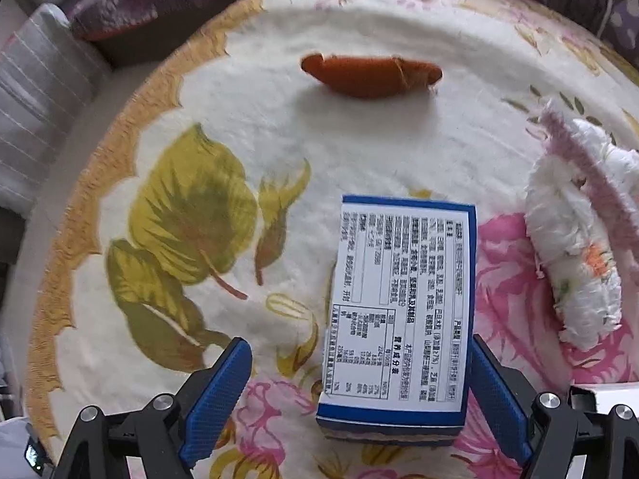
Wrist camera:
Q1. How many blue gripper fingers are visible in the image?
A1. Two gripper fingers

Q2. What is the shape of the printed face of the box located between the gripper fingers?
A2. Rectangular

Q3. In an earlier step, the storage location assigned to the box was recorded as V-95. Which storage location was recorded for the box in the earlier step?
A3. The storage location recorded for the box was V-95.

Q4. Let's figure out how wide the blue-and-white carton near (399, 310) is. Use a full sentence.
A4. The blue-and-white carton near (399, 310) has a width of 0.054 metres.

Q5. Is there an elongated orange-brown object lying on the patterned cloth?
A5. Yes, an elongated orange-brown object is lying on the cloth.

